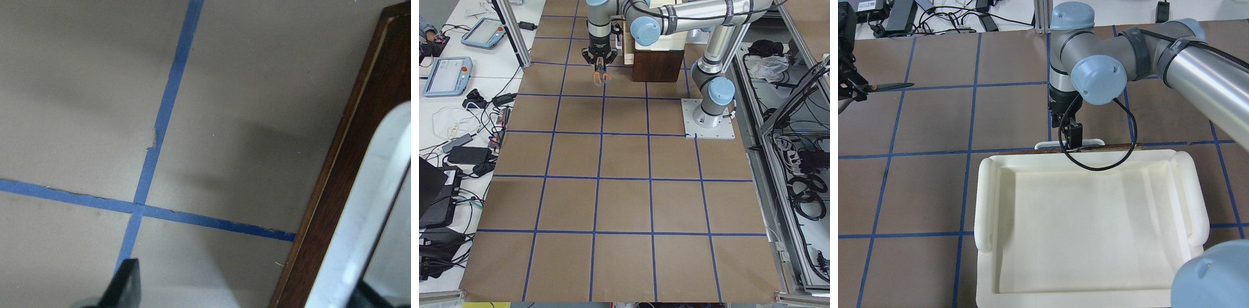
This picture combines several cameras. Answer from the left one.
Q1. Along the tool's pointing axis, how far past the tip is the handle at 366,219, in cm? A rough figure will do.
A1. ~3 cm

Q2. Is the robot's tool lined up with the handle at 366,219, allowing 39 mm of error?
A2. No

